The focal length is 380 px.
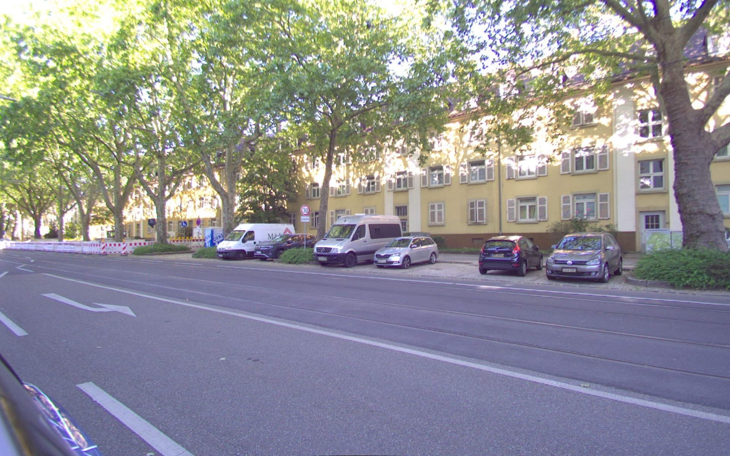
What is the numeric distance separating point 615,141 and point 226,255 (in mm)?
24890

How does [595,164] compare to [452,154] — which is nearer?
[595,164]

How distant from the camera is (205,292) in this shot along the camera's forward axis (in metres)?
9.92

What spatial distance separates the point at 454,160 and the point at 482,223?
524cm

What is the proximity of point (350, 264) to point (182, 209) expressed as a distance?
147 feet

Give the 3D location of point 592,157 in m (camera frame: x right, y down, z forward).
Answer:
(14.79, -4.24, 24.07)

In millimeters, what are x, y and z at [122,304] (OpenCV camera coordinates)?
(-5143, 1653, 8238)

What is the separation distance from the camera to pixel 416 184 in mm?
31268

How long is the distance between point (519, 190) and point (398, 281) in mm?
17821

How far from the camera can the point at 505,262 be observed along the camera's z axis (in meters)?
13.9

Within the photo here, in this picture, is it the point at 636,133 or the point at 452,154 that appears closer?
the point at 636,133

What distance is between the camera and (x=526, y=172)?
26167mm

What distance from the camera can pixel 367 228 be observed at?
19.5m

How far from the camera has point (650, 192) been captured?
71.0 feet

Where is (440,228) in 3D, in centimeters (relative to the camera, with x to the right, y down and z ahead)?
(642, 13, 2991)

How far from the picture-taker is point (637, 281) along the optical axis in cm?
1139

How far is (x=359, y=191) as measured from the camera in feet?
115

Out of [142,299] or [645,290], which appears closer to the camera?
[142,299]

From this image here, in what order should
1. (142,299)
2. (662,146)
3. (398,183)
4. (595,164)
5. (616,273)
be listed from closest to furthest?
(142,299)
(616,273)
(662,146)
(595,164)
(398,183)

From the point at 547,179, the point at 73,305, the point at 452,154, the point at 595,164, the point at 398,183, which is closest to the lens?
the point at 73,305

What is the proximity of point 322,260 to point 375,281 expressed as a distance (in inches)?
251

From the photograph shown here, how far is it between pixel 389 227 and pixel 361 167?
14983mm

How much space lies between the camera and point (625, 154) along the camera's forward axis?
2237 centimetres
